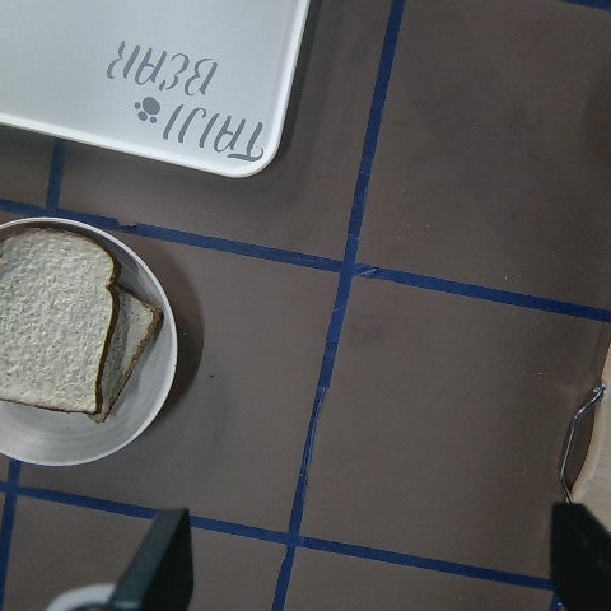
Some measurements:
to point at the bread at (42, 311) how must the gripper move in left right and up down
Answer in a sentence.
Slide 0.229 m left and 0.021 m up.
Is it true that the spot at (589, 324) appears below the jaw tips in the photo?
No.
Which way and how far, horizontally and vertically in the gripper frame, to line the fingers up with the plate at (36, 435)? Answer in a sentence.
Move the gripper 0.254 m left and 0.088 m down.
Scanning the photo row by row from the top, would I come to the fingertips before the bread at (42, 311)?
No.
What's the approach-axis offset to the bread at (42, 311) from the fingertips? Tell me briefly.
Roughly 0.298 m.
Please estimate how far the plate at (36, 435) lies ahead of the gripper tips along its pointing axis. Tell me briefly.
Around 0.327 m forward.
